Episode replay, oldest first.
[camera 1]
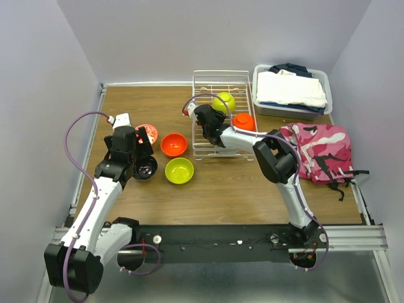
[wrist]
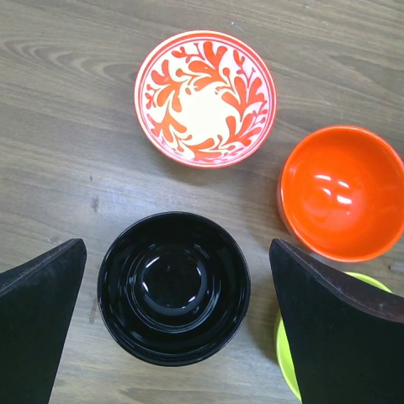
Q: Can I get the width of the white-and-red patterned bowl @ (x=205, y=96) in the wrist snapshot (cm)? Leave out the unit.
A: 11
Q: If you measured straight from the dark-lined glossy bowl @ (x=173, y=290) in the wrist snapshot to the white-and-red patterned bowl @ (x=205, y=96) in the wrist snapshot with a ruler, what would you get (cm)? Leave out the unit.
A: 18
